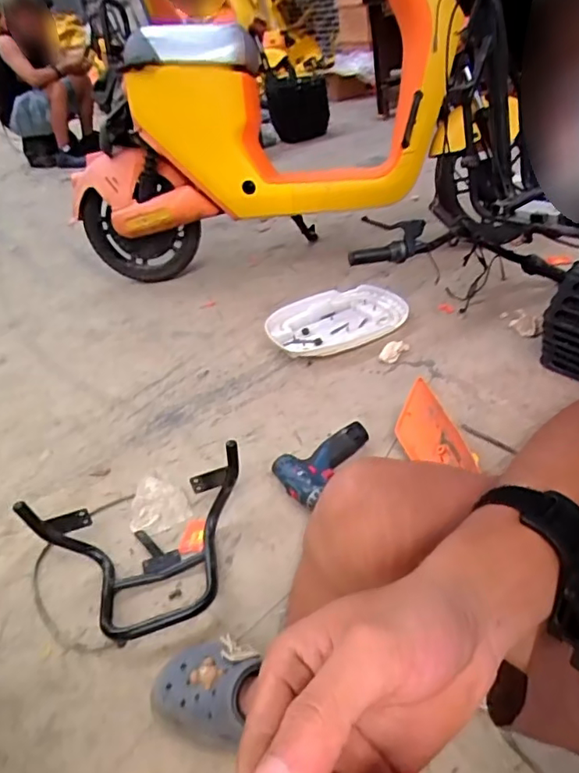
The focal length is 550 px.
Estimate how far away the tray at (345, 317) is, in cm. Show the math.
Edge pixels: (269, 340), (404, 300)
Real size: about 36.8 cm
Size in pixels = sqrt((404 - 269)^2 + (340 - 300)^2) = 141 px
Distance = focal length * real size / size in pixels = 550 * 36.8 / 141 = 143.5 cm
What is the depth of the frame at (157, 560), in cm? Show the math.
Edge pixels: (13, 511), (237, 445)
Real size: about 35.0 cm
Size in pixels = sqrt((237 - 13)^2 + (511 - 445)^2) = 234 px
Distance = focal length * real size / size in pixels = 550 * 35.0 / 234 = 82.3 cm
